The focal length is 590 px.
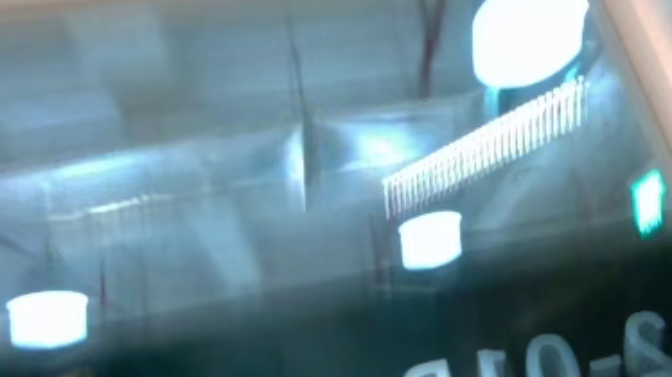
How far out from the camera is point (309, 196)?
564mm

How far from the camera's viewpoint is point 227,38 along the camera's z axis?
45.3cm

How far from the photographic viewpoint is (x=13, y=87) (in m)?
0.453

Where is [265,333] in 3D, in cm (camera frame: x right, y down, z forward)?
(-7.6, 15.8, 64.3)

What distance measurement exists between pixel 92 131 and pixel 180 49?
4.17 inches

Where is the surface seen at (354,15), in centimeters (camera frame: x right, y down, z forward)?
(1.6, -13.5, 45.4)

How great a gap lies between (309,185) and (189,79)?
0.487 ft

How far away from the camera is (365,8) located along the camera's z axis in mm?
450

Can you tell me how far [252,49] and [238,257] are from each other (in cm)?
22.0

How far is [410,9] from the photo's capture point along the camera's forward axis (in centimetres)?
45.7

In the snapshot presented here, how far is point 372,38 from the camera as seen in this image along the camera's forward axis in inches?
18.53

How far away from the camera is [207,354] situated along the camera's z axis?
2.115 feet

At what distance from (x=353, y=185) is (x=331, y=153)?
4.2 cm

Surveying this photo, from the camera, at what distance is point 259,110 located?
0.502 meters

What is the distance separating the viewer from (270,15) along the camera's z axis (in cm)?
44.3

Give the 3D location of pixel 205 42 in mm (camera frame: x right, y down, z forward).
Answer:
(-98, -111, 452)
